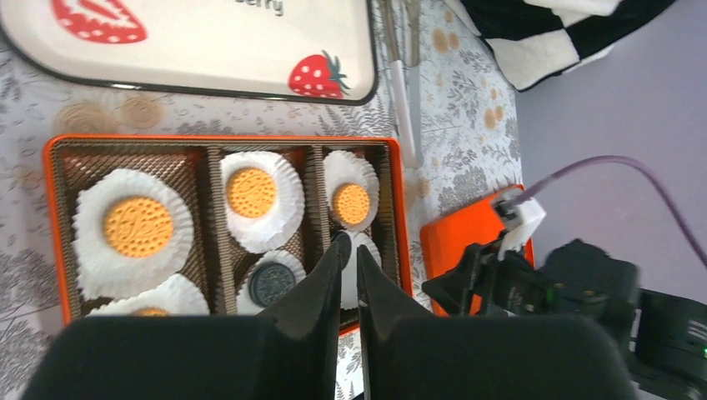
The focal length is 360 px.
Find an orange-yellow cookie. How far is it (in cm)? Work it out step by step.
Position in the image: (138, 229)
Opposite edges: (138, 197), (138, 257)
Size in the image = 257 - 197 = 60 px
Real size ~ 4.8 cm
Depth = focal length * real size / size in the image = 360 * 4.8 / 60 = 28.8 cm
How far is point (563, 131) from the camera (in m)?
0.738
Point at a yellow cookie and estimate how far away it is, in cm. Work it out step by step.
Position in the image: (352, 202)
Opposite edges: (351, 184), (351, 224)
Size in the image = 224 - 184 = 40 px
Real size ~ 4.7 cm
Depth = focal length * real size / size in the image = 360 * 4.7 / 40 = 42.3 cm
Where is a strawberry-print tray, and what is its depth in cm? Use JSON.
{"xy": [273, 49], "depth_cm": 37.6}
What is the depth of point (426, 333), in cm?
4.0
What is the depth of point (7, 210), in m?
0.244
